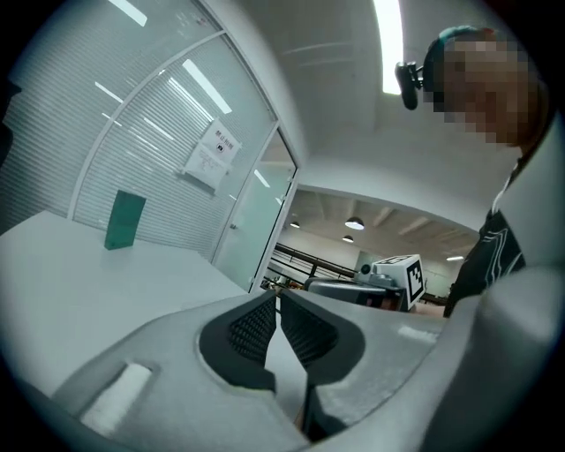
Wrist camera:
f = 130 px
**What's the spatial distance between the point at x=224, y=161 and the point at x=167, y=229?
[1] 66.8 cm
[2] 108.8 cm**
1

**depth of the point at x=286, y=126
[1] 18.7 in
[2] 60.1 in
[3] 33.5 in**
2

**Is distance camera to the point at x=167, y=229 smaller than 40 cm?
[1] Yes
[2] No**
2

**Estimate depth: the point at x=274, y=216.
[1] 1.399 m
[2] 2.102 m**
2

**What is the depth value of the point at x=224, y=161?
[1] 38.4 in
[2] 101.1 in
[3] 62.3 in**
1

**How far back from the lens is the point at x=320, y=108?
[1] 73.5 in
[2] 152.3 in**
1

